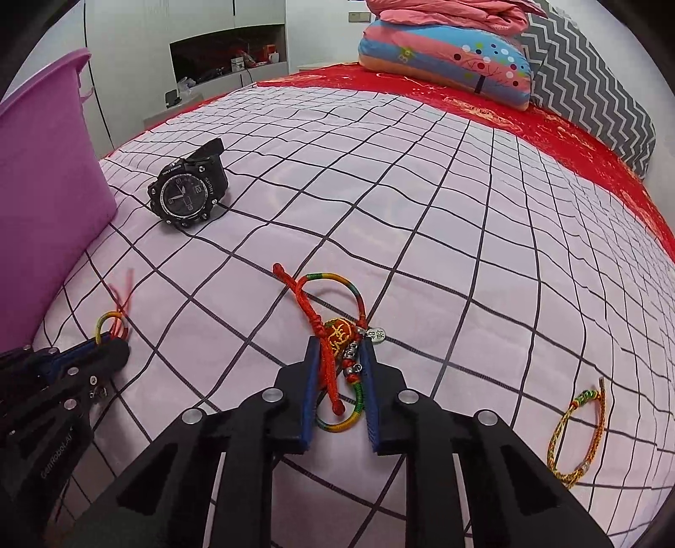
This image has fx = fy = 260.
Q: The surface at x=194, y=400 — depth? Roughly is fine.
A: 10cm or so.
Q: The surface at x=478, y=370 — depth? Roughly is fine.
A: 11cm or so.
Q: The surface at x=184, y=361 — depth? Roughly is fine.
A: 11cm or so.
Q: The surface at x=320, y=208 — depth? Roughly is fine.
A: 18cm or so.
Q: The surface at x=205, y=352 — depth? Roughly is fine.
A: 12cm or so.
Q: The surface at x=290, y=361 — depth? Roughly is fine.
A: 12cm or so.
